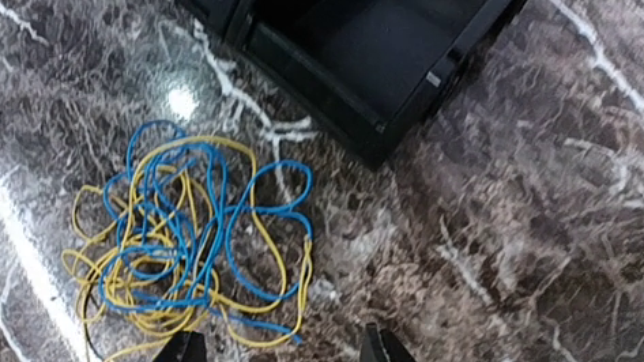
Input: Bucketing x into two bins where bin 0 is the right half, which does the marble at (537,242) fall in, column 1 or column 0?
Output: Column 0
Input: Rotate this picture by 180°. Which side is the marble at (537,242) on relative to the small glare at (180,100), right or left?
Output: Left
